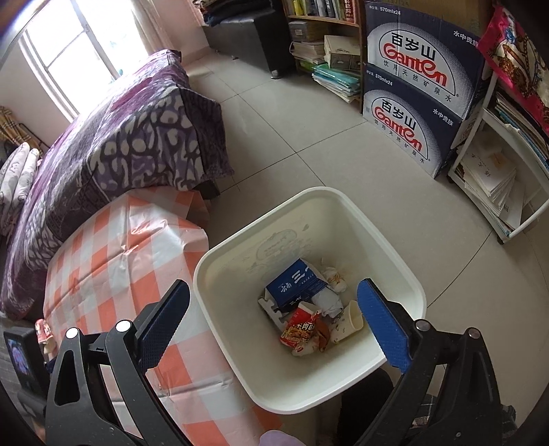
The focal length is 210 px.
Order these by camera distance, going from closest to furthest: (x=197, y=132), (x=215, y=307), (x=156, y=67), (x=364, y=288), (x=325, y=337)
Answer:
(x=364, y=288), (x=215, y=307), (x=325, y=337), (x=197, y=132), (x=156, y=67)

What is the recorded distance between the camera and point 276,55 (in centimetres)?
80.8

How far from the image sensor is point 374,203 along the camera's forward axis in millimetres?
533

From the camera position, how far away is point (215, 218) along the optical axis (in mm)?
614

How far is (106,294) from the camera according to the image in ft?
0.875

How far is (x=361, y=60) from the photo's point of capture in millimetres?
501

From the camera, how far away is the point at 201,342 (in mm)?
213

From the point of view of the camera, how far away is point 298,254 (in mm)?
400

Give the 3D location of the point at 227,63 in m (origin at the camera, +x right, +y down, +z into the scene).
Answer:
(-0.369, -1.256, 1.281)

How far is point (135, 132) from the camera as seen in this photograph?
357mm

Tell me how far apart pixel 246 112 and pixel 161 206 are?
63.1cm

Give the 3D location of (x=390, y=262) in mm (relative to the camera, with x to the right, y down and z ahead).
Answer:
(135, 45, 219)

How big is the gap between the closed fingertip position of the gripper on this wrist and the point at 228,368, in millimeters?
155

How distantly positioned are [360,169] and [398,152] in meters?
0.172

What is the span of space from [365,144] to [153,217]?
65.1 cm

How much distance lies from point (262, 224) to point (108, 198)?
1.370 feet

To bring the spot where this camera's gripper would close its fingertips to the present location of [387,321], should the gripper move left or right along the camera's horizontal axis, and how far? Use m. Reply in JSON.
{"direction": "right", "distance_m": 0.046}

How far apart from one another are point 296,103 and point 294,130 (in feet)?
0.651

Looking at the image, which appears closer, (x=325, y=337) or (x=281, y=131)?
(x=325, y=337)

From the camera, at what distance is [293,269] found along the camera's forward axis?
42.0 cm

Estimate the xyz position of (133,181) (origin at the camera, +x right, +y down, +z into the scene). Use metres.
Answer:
(-0.327, -0.099, 0.404)

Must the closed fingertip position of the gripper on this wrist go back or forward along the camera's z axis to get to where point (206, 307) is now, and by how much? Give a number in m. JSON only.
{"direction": "forward", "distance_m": 0.102}

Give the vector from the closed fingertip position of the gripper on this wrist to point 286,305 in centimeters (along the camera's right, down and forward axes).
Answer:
(2.3, 13.2, 28.6)

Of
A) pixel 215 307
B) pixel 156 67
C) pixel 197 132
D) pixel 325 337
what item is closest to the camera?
pixel 215 307

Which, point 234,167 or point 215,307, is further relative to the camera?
point 234,167

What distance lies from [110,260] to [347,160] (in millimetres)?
669

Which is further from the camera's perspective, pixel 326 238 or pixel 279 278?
pixel 279 278
